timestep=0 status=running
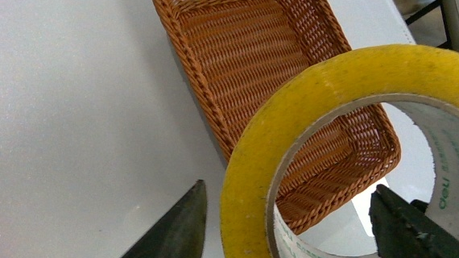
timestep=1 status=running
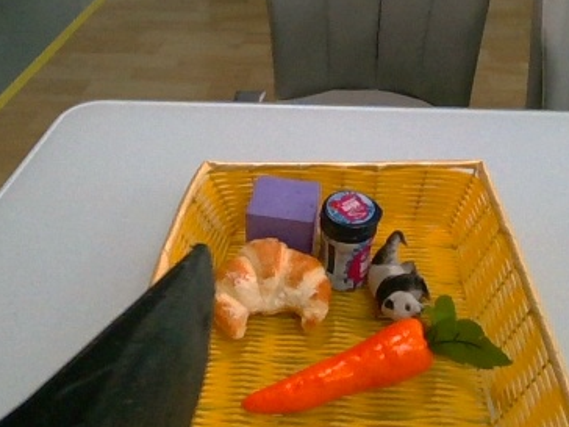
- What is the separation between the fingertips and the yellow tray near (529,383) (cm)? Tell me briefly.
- approx 37.4 centimetres
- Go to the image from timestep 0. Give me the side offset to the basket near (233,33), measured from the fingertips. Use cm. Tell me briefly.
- 4.1 centimetres to the left, roughly.
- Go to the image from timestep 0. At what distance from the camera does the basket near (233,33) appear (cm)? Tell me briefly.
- Roughly 44.4 centimetres.
